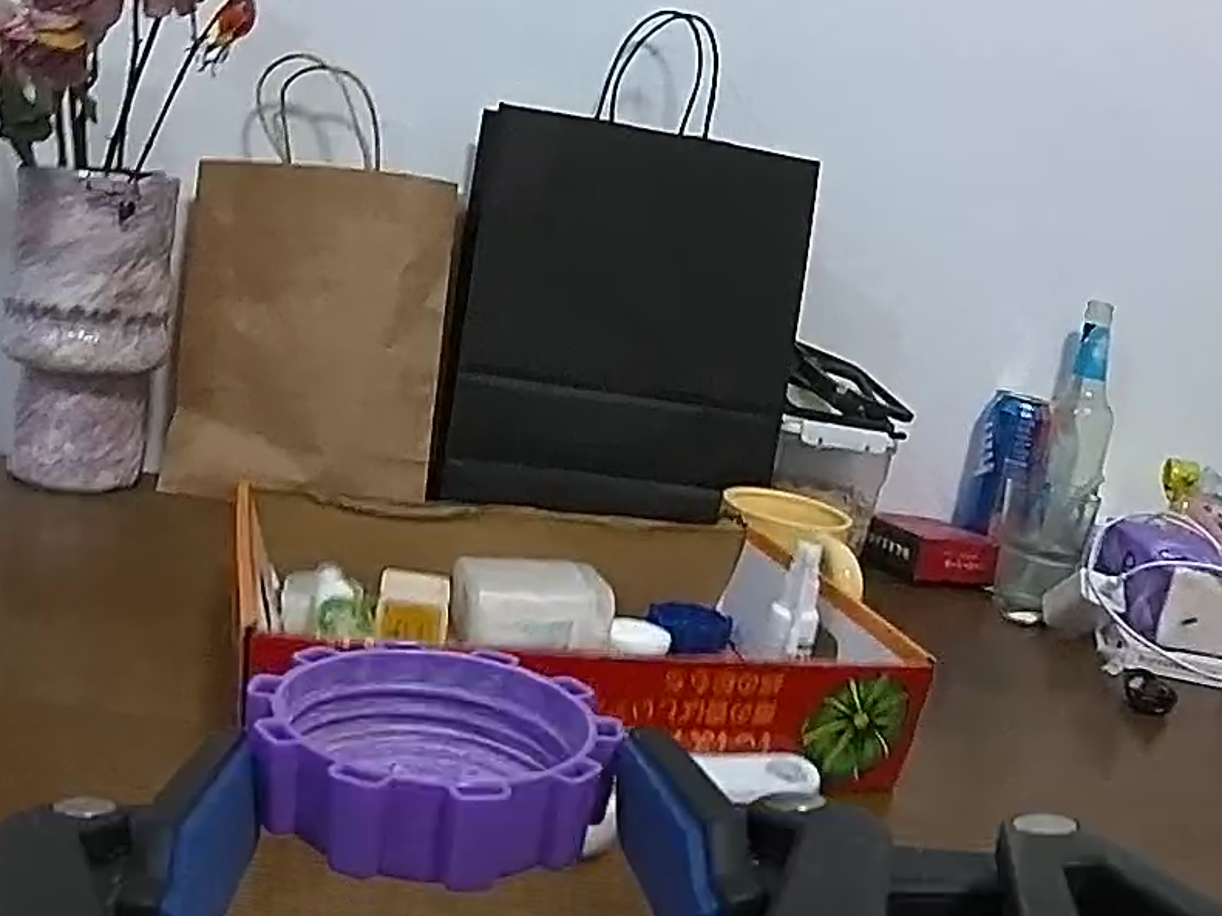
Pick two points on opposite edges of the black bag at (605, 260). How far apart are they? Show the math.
Real size ≈ 26.1 cm
Edge pixels: (463, 244), (802, 284)
Apparent size = sqrt((802 - 463)^2 + (284 - 244)^2) = 341 px
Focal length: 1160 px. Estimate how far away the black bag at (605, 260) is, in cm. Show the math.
Depth = focal length * real size / apparent size = 1160 * 26.1 / 341 = 88.8 cm
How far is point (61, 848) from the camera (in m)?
0.095
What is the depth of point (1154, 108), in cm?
94.1
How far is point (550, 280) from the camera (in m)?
0.841
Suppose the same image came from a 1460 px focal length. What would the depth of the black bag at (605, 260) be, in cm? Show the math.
Depth = focal length * real size / apparent size = 1460 * 26.1 / 341 = 111.7 cm
